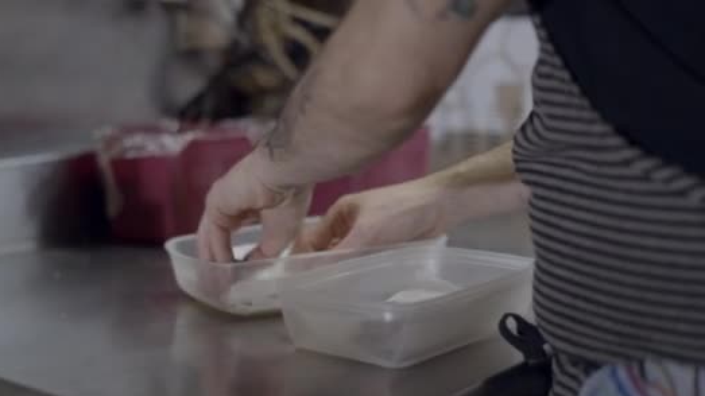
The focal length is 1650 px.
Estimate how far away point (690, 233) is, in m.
1.110
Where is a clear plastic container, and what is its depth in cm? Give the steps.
Pixel: (256, 275)
Edge pixels: (175, 278), (445, 243)
Apparent span = sqrt((445 - 175)**2 + (278 - 243)**2) = 272 px
Real span ~ 23.8 cm
Depth = focal length * real span / apparent span = 1650 * 23.8 / 272 = 144.4 cm
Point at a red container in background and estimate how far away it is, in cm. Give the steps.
Pixel: (202, 158)
Edge pixels: (105, 182), (426, 160)
Apparent span = sqrt((426 - 105)**2 + (182 - 160)**2) = 322 px
Real span ~ 34.3 cm
Depth = focal length * real span / apparent span = 1650 * 34.3 / 322 = 175.8 cm
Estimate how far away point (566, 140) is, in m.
1.146
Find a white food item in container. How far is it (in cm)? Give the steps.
Pixel: (422, 292)
Edge pixels: (387, 301), (456, 286)
Apparent span = sqrt((456 - 387)**2 + (301 - 286)**2) = 71 px
Real span ~ 6.0 cm
Depth = focal length * real span / apparent span = 1650 * 6.0 / 71 = 139.4 cm
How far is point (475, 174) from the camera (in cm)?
158.3
